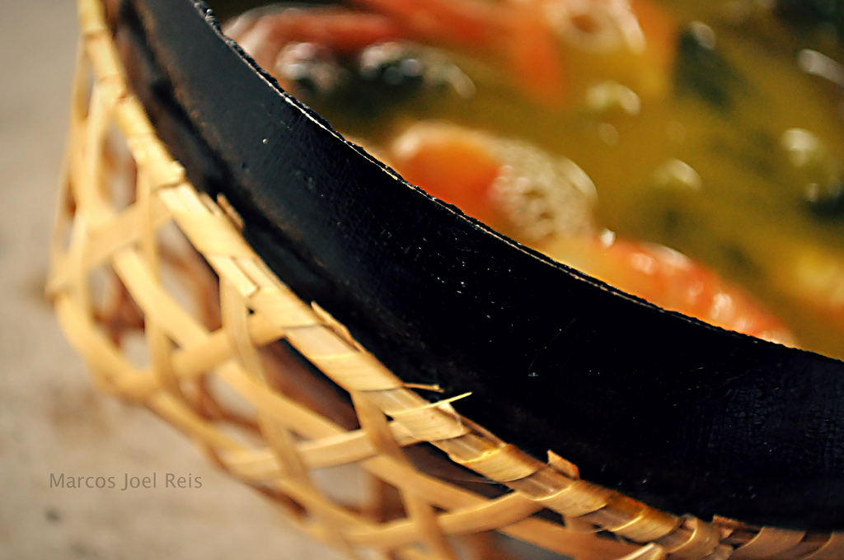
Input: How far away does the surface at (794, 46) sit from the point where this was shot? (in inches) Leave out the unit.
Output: 5.1
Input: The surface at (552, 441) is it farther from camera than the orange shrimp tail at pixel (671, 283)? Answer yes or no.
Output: No.
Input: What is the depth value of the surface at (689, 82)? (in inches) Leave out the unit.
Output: 4.8
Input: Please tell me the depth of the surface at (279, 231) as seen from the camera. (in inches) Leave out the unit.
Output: 3.2
